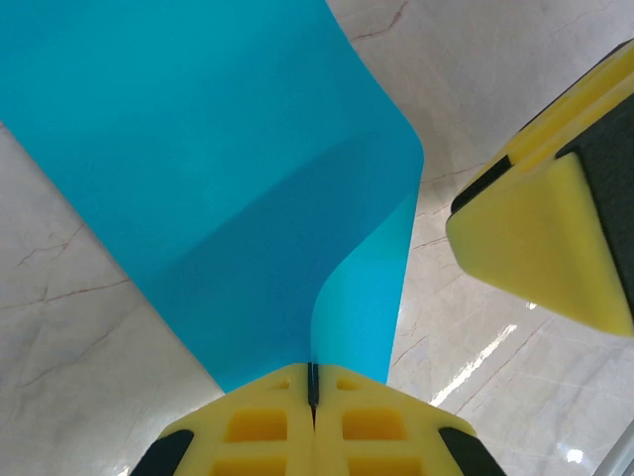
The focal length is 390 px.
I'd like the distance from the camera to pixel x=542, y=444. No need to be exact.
Roughly 18 cm.

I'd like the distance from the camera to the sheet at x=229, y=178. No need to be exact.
Roughly 11 cm.

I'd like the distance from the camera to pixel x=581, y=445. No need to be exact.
Roughly 19 cm.

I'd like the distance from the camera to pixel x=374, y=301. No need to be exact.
Roughly 14 cm.

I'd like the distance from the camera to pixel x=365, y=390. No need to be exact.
Roughly 8 cm.

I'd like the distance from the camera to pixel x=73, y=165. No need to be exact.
Roughly 10 cm.

